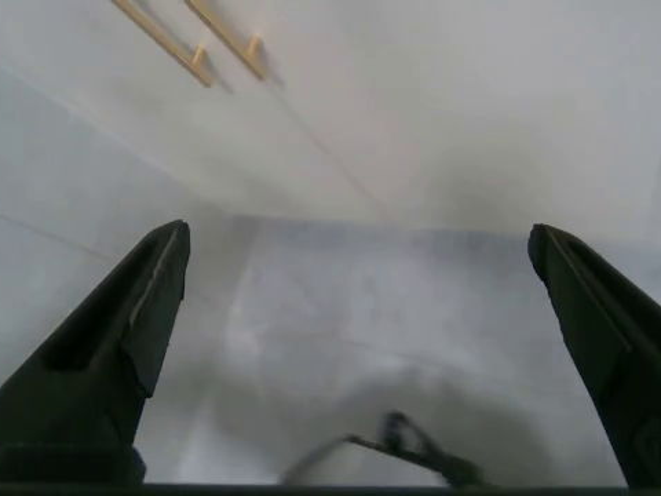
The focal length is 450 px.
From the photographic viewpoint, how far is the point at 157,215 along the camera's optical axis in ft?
2.989

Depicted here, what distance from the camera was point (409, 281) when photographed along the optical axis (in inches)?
35.78

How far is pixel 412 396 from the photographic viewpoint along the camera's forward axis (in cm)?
81.8

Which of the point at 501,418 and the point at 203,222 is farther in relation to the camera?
the point at 203,222

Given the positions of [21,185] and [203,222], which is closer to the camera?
[21,185]

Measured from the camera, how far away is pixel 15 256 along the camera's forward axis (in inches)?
28.42

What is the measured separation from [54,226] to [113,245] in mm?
110

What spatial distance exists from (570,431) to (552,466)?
5.7 cm

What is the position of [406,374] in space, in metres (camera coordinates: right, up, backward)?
(0.142, -0.235, -0.839)

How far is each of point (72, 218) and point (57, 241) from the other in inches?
1.87

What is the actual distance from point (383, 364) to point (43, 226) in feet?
2.138

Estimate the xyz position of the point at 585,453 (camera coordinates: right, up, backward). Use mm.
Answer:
(367, -296, -643)

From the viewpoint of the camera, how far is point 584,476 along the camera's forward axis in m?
0.634

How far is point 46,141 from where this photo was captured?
738 millimetres

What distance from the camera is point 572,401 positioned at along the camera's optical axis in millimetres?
677

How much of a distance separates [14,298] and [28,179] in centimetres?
19.4

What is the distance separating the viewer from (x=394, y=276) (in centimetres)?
93.4

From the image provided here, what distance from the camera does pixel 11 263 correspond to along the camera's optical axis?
2.355 feet

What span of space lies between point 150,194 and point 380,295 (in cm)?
50.6

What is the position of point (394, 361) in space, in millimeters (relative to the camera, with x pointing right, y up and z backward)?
(122, -218, -863)
